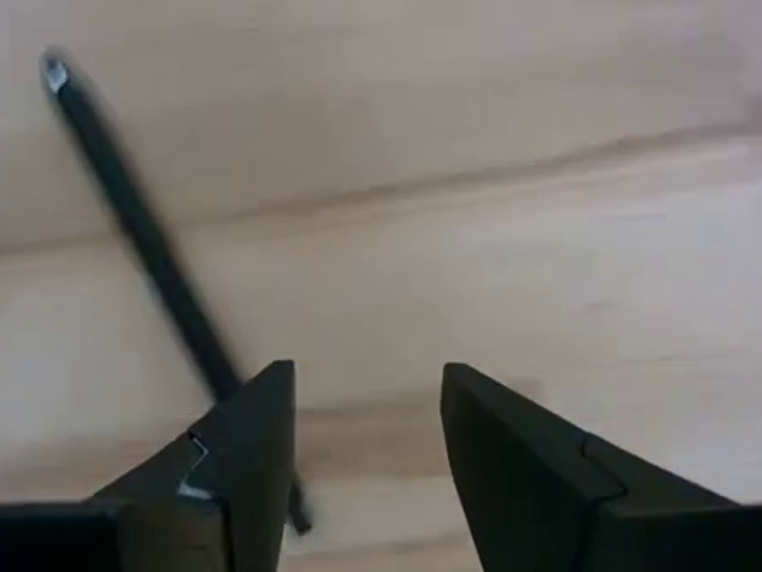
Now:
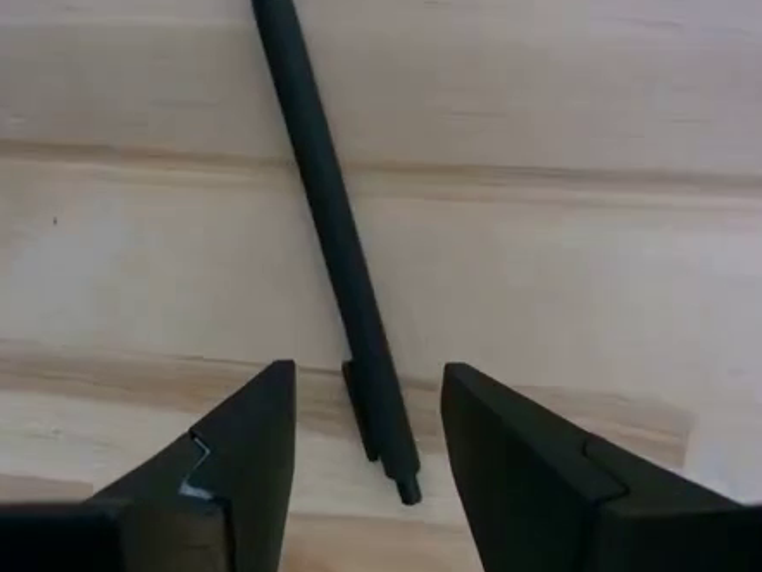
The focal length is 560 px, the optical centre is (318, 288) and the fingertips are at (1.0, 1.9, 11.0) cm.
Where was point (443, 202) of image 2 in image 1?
[268, 239]
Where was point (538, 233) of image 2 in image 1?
[358, 249]
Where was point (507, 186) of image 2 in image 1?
[321, 214]
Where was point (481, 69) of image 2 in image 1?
[274, 117]
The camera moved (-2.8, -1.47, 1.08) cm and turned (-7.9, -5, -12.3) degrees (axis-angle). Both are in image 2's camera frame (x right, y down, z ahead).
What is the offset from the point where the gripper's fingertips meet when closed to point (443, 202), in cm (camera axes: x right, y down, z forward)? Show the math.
In image 1: (268, 239)
Lens distortion: small
Without the rotation = (268, 239) rotated by (7.9, 5, 12.3) degrees = (336, 156)
Disparity in x = 336 - 443 = -107 px
Pixels from centre = 336 - 318 = 18 px
Depth = (focal length * move right - pixels from centre * move ahead) / disparity = (560 * (-2.8) - 18 * 1.08) / (-107) = (-1568 - 19.44) / (-107) = -1587.44 / (-107) = 14.8 cm
Right of the camera = (x - centre x) * depth / focal length = (443 - 318) * 14.8 / 560 = 3.3 cm
Down from the camera = (y - centre y) * depth / focal length = (202 - 288) * 14.8 / 560 = -2.3 cm
Offset = (right, down, depth) - fingertips = (3.3, -2.3, 14.8) - (1.0, 1.9, 11.0) = (2.3, -4.2, 3.8) cm
Is that point where the fingertips would close? no
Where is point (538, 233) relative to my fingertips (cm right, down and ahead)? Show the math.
In image 1: (358, 249)
Lens distortion: small
Without the rotation = (358, 249) rotated by (7.9, 5, 12.3) degrees = (425, 185)
Disparity in x = 425 - 538 = -113 px
Pixels from centre = 425 - 318 = 107 px
Depth = (focal length * move right - pixels from centre * move ahead) / disparity = (560 * (-2.8) - 107 * 1.08) / (-113) = (-1568 - 115.56) / (-113) = -1683.56 / (-113) = 14.9 cm
Right of the camera = (x - centre x) * depth / focal length = (538 - 318) * 14.9 / 560 = 5.9 cm
Down from the camera = (y - centre y) * depth / focal length = (233 - 288) * 14.9 / 560 = -1.5 cm
Offset = (right, down, depth) - fingertips = (5.9, -1.5, 14.9) - (1.0, 1.9, 11.0) = (4.9, -3.4, 3.9) cm
Is that point where the fingertips would close? no
